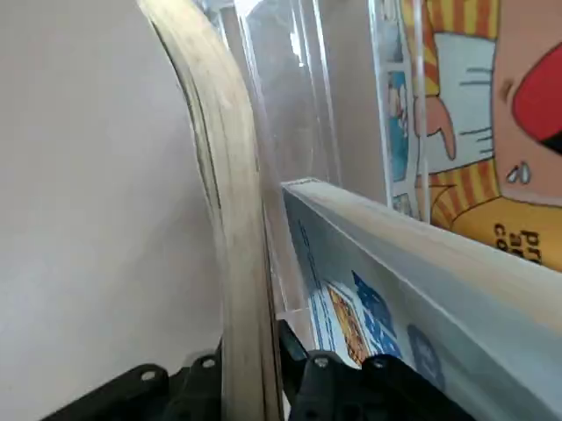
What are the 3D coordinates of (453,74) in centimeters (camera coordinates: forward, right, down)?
(11.5, 5.9, -4.7)

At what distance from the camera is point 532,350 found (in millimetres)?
73

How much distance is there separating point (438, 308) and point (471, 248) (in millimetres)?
31

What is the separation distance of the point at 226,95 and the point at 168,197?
245 mm

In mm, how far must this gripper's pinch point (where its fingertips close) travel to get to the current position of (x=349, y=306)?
47

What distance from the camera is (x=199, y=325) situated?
0.369 meters

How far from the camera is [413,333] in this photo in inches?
4.41

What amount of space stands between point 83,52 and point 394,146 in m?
0.261

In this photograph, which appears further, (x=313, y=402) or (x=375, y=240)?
(x=375, y=240)

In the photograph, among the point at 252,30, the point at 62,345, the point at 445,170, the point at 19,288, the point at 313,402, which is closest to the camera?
the point at 313,402

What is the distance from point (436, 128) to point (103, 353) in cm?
39.2

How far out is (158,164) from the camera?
30.9 cm

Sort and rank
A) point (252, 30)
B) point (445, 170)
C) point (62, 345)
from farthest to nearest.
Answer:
point (62, 345), point (252, 30), point (445, 170)

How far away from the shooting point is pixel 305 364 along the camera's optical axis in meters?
0.107

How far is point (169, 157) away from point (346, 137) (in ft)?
0.539

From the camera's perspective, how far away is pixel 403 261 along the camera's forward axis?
114 millimetres

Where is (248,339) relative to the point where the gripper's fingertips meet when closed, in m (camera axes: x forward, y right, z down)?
(-0.059, -0.001, -0.018)

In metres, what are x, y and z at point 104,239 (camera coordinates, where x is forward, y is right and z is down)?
(0.324, -0.170, 0.026)

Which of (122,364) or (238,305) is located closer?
(238,305)

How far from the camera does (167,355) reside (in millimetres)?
376

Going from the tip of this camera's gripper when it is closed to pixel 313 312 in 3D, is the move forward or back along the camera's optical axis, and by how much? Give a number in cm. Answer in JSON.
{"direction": "forward", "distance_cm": 11.1}

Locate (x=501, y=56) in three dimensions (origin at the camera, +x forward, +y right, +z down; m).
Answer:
(0.098, 0.064, -0.045)

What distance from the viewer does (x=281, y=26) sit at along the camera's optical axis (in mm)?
284

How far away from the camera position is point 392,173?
0.163 m

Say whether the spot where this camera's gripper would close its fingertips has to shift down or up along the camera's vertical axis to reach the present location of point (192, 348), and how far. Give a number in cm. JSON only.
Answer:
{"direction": "down", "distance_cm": 9.8}

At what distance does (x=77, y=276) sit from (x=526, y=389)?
365 mm

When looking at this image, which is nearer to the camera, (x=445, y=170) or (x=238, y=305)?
(x=238, y=305)
